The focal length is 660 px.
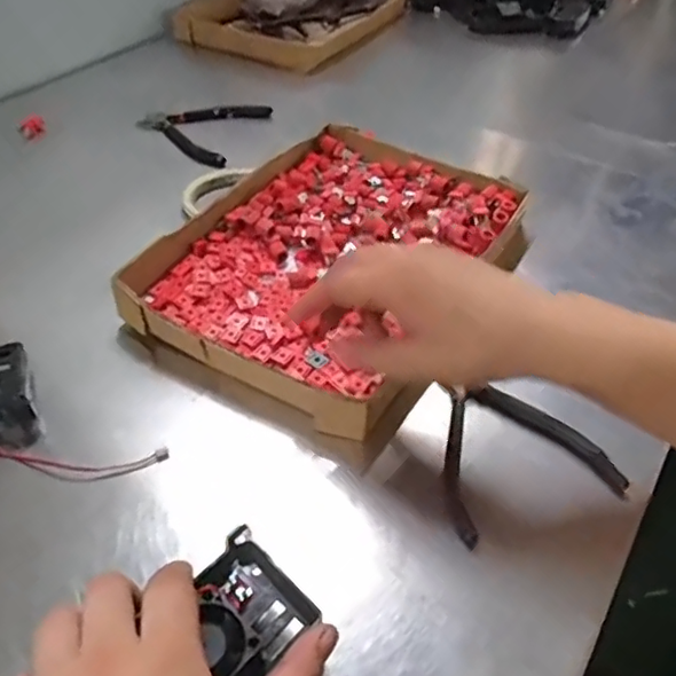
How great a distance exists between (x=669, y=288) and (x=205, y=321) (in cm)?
38.8

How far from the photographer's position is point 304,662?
0.295 m

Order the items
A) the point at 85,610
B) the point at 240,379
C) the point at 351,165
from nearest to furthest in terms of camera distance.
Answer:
the point at 85,610 → the point at 240,379 → the point at 351,165

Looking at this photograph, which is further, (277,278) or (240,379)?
(277,278)

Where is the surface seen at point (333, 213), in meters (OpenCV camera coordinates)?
(-0.004, -0.112, 0.588)

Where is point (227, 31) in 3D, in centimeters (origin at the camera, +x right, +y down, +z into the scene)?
(-15.5, -42.9, 91.8)

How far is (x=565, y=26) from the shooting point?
38.52 inches

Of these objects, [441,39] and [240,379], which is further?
[441,39]

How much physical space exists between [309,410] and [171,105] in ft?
1.888

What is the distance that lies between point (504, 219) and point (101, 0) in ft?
3.704

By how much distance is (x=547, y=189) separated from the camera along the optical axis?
645mm

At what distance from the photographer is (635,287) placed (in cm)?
56.5

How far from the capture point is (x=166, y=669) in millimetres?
272

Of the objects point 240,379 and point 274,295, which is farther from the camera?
point 274,295

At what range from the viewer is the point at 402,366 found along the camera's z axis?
37.8cm

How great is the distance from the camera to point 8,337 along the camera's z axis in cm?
65.0

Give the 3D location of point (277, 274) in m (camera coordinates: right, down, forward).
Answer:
(-0.051, -0.053, 0.551)

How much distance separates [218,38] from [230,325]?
597mm

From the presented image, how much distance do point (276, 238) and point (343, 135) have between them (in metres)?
0.171

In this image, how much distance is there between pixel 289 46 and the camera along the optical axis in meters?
0.899

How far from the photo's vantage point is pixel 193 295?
20.43 inches

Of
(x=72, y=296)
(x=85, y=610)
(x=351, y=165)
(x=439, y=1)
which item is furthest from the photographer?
(x=439, y=1)

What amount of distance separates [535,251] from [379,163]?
0.590 ft
